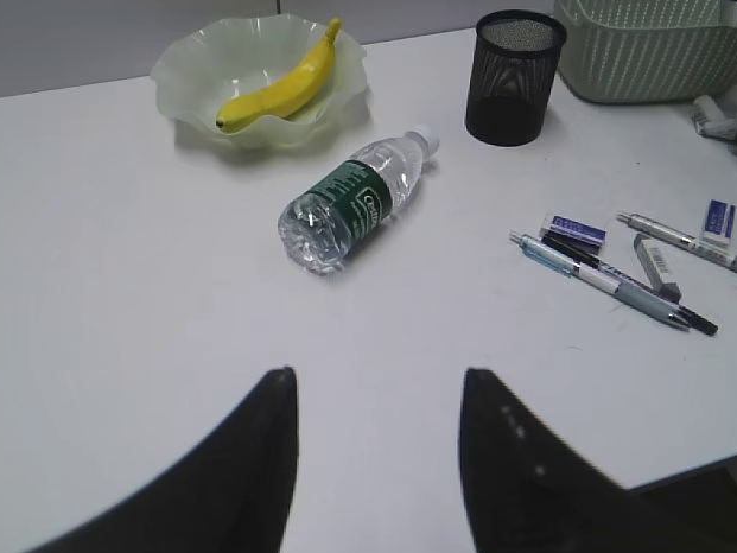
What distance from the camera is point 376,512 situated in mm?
351

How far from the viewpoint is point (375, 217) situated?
0.468 meters

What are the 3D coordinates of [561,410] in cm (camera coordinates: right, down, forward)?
(12.8, 8.8, 39.3)

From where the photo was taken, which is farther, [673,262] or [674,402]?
[673,262]

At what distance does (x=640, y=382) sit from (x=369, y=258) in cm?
21.7

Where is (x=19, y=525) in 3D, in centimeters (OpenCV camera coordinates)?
(-20.3, 14.4, 34.6)

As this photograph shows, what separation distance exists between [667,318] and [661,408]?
0.074m

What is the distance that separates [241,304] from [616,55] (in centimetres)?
42.8

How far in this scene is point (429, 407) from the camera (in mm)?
394

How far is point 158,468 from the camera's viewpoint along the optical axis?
36.8cm

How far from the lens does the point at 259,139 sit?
0.542 metres

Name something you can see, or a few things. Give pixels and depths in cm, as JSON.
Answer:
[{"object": "plate", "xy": [180, 78], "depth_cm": 59.4}, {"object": "bottle", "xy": [353, 204], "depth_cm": 44.7}]

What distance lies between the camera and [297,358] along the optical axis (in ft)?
1.374

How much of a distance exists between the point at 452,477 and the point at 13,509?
0.860ft

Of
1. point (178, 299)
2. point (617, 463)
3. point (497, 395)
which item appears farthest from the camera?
point (178, 299)

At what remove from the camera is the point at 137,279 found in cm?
46.7

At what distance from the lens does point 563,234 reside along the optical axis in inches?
19.07

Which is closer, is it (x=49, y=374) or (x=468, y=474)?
(x=468, y=474)
